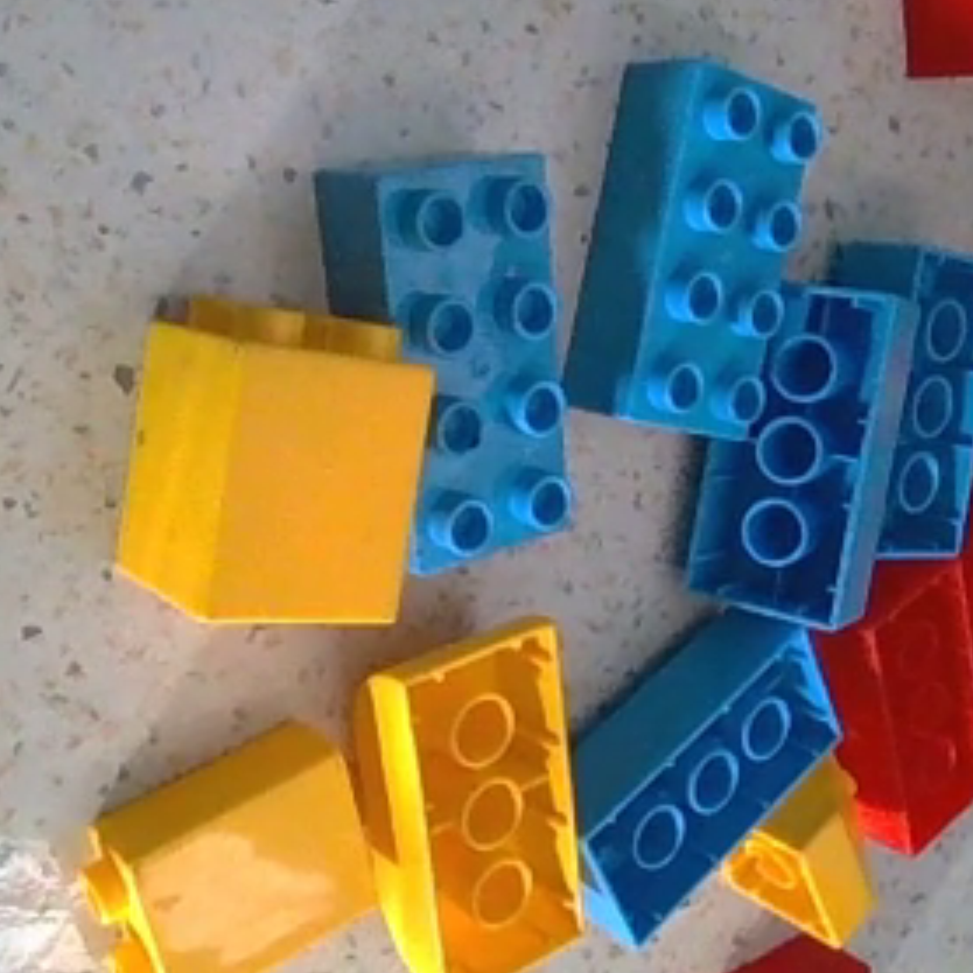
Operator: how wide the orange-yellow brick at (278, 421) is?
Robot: 4.2 centimetres.
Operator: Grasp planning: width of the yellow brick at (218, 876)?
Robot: 4.1 centimetres.
